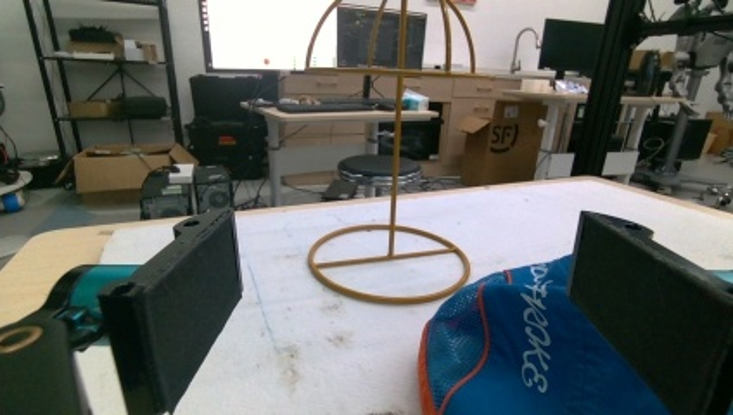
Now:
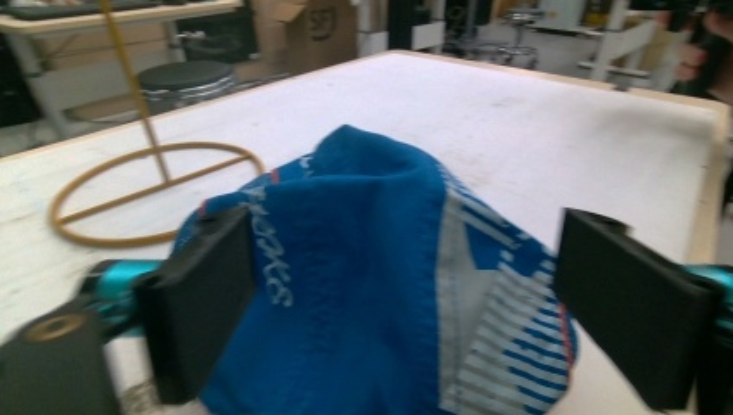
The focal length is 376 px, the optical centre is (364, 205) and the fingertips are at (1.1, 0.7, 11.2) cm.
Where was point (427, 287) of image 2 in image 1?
out of view
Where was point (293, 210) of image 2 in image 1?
[576, 311]
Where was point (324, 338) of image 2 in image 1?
out of view
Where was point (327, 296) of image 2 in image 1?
[593, 394]
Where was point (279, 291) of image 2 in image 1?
[534, 376]
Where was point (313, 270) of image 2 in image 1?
[581, 368]
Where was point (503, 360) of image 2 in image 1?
out of view
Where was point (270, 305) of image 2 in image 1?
[524, 386]
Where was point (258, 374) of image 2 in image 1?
out of view
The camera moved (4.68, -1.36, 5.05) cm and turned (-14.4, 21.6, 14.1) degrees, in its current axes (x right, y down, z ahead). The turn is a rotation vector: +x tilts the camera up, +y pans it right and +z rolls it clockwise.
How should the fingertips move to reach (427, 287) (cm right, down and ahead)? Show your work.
Match in image 1: out of view, so can't triangulate
Estimated depth ≈ 11.6 cm
Right of the camera = (x − centre x) × depth / focal length = (427 − 364) × 11.6 / 376 = 1.9 cm
Down from the camera = (y − centre y) × depth / focal length = (287 − 205) × 11.6 / 376 = 2.5 cm
From the fingertips = (right, down, depth) − fingertips = (1.9, 2.5, 11.6) − (1.1, 0.7, 11.2) = (0.8, 1.8, 0.4) cm
If I closed now, would that point be between the fingertips? no
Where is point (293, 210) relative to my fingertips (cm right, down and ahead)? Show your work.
Match in image 1: (576, 311)
Lens distortion: small
With the camera's turn undone = (576, 311) rotated by (14.4, -21.6, -14.1) degrees = (419, 176)
Shift in x = 419 − 293 = 126 px
Pixels from centre = 419 − 364 = 55 px
Depth = (focal length × move right − pixels from centre × move ahead) / shift = (376 × 4.68 − 55 × 5.05) / 126 = (1759.68 − 277.75) / 126 = 1481.93 / 126 = 11.8 cm
Right of the camera = (x − centre x) × depth / focal length = (293 − 364) × 11.8 / 376 = -2.2 cm
Down from the camera = (y − centre y) × depth / focal length = (210 − 205) × 11.8 / 376 = 0.2 cm
From the fingertips = (right, down, depth) − fingertips = (-2.2, 0.2, 11.8) − (1.1, 0.7, 11.2) = (-3.3, -0.5, 0.6) cm
If I closed now, would that point be between the fingertips? maybe
